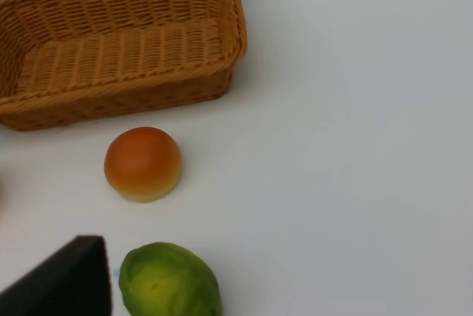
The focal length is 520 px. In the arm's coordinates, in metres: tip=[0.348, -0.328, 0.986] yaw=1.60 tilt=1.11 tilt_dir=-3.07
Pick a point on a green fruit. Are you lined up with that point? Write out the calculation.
Green fruit: pixel (170, 287)
Where the gripper would land if lowered vertically: below the image
Error right in the image: about -0.093 m
Error up in the image: about 0.091 m
Image right, in the arm's axes = (cos(yaw), sin(yaw)) = (cos(1.60), sin(1.60)) = (-0.029, 1.000)
Image up, in the arm's axes = (-sin(yaw), cos(yaw)) = (-1.000, -0.029)
Move = error right * image right + error up * image up = -0.093 * (-0.029, 1.000) + 0.091 * (-1.000, -0.029) = (-0.088, -0.096) m
Target = tip + move = (0.348, -0.328) + (-0.088, -0.096) = (0.260, -0.424) m
Length of the move = sqrt((-0.088)^2 + (-0.096)^2) = 0.130 m
Lined up (within 0.02 m)? 0.130 >= 0.02, so no
